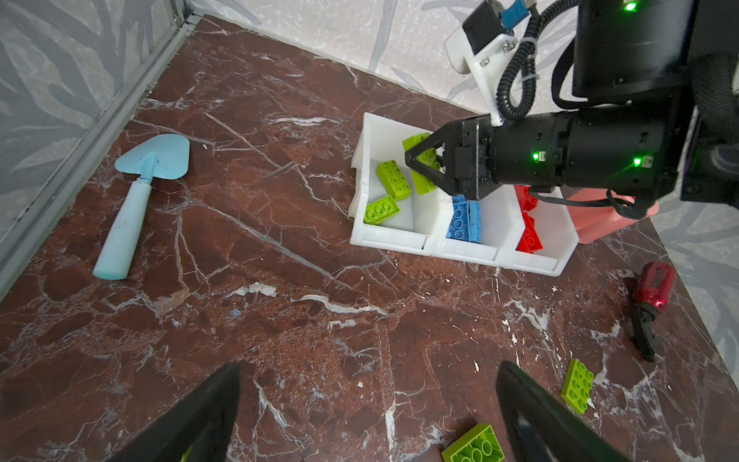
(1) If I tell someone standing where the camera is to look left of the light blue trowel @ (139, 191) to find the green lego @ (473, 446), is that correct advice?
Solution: No
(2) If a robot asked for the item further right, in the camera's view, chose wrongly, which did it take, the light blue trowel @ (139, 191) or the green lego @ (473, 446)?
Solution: The light blue trowel
